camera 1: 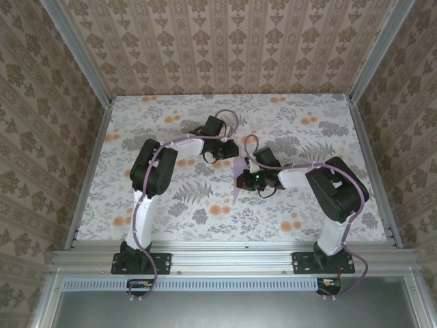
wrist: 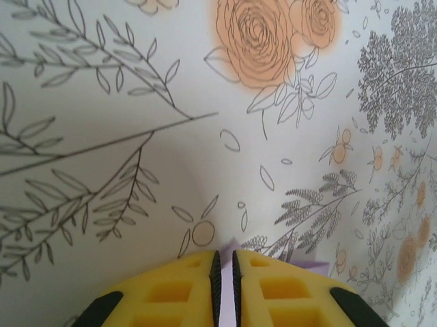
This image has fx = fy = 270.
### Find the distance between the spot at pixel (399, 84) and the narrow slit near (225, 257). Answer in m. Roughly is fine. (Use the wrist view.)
0.17

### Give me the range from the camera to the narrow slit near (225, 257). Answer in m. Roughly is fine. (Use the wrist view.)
0.10

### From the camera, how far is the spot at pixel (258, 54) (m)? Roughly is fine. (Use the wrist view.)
0.10

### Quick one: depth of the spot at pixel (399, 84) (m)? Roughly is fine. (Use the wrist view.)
0.18

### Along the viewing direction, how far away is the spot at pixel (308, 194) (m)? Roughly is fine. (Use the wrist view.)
0.13

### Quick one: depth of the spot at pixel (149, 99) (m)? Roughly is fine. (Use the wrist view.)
0.08

